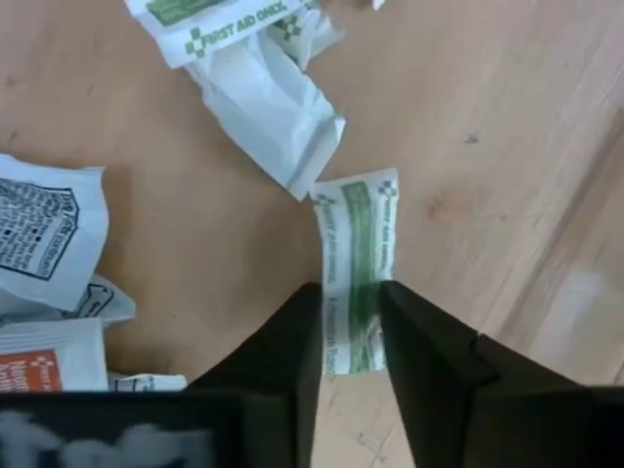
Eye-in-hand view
> Using depth, how far is the spot at pixel (419,258) from the crumpled green-print packet near (264,104)?
5.3 centimetres
> Find the real distance, not the image one, between the spot at pixel (485,230) and the spot at pixel (612,66).
5.2 centimetres
> What is the depth value of the crumpled green-print packet near (264,104)?
8.3 centimetres
> how far away is the spot at pixel (107,174) from the camera in this shot
9.1 centimetres
> Which is nearer to the camera, would you say: the spot at pixel (612,66) or the spot at pixel (290,404)?
the spot at pixel (290,404)
